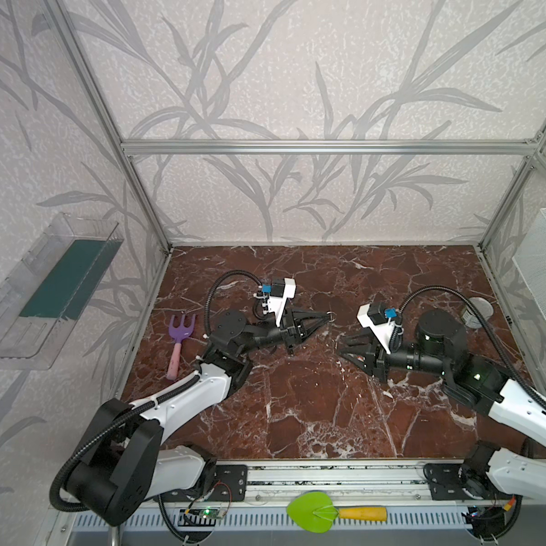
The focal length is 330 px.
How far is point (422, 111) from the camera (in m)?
0.91
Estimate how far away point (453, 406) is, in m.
0.87
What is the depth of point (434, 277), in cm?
115.4
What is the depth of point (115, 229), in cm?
76.4
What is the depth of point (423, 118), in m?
0.93
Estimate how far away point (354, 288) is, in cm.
111.5
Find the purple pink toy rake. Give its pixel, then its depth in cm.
(179, 334), 99.0 cm
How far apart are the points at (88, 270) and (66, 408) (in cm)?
36.3
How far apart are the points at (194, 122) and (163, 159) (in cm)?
16.5
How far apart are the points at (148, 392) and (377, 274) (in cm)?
78.2
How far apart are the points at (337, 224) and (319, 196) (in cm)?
13.7
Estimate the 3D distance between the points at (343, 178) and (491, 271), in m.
0.65
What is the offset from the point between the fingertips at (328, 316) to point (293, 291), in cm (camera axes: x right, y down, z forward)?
-7.0, -5.4, -5.4
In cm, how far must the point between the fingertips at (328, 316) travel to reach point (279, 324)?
10.6
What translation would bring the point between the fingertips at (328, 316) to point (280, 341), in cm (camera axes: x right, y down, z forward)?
-9.6, 4.7, -2.3
